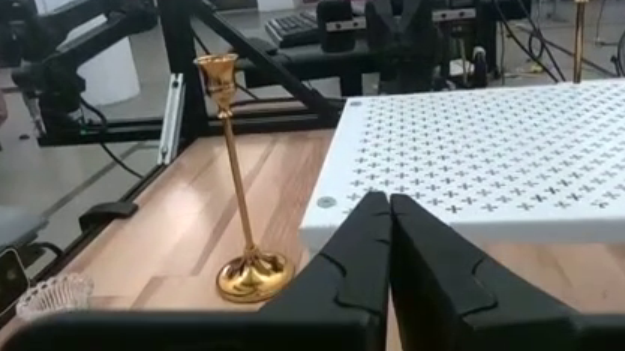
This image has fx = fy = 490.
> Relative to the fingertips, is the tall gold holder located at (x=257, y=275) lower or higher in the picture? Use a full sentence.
In the picture, the tall gold holder located at (x=257, y=275) appears lower than the fingertips.
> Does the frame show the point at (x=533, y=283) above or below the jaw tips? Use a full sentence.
In the frame, the point at (x=533, y=283) is below the jaw tips.
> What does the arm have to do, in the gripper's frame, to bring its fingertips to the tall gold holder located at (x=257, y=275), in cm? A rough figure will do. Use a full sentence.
Expressed in the hand's own frame, the displacement to the tall gold holder located at (x=257, y=275) is 8 centimetres left, 20 centimetres down and 24 centimetres forward.
